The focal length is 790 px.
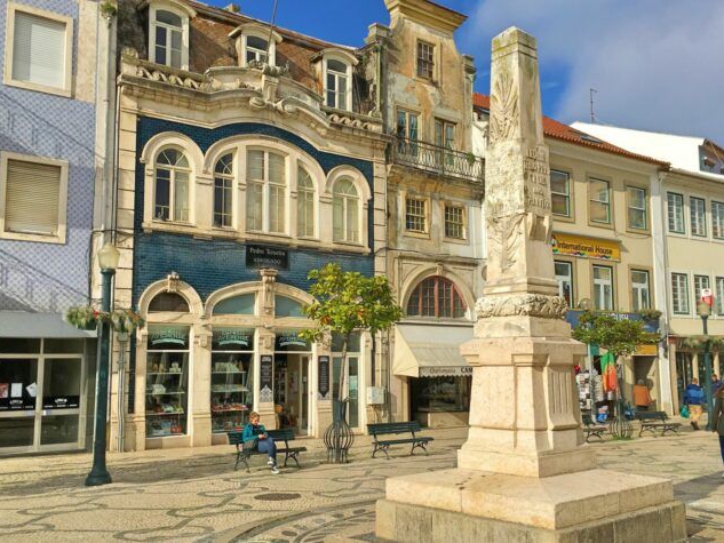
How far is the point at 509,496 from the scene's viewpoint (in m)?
6.88

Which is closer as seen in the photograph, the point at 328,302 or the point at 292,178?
the point at 328,302

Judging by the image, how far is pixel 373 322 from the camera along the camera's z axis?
16.3m

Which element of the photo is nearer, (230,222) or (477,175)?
(230,222)

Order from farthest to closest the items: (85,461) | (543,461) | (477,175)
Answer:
(477,175) > (85,461) > (543,461)

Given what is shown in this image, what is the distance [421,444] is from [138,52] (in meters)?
11.6

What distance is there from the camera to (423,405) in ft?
77.1

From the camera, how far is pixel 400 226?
2337 cm

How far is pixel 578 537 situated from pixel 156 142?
1522cm

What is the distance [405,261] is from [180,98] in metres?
7.95

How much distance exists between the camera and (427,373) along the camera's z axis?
2186 cm

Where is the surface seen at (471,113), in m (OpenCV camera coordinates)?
(3.59, -5.16, 25.75)

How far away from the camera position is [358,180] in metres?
22.6

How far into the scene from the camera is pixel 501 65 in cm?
876

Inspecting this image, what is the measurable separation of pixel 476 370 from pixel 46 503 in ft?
22.0

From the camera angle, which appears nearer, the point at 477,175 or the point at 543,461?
the point at 543,461

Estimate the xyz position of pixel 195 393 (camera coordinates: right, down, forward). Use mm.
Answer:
(-3990, 2926, 18985)

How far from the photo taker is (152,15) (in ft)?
64.3

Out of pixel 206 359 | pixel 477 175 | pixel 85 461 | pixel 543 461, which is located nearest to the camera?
pixel 543 461

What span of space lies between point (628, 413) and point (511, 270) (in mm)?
18208

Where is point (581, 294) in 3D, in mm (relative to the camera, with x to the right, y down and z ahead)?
(7588, 790, 27133)

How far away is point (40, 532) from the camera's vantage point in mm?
9148

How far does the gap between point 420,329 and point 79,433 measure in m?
9.85
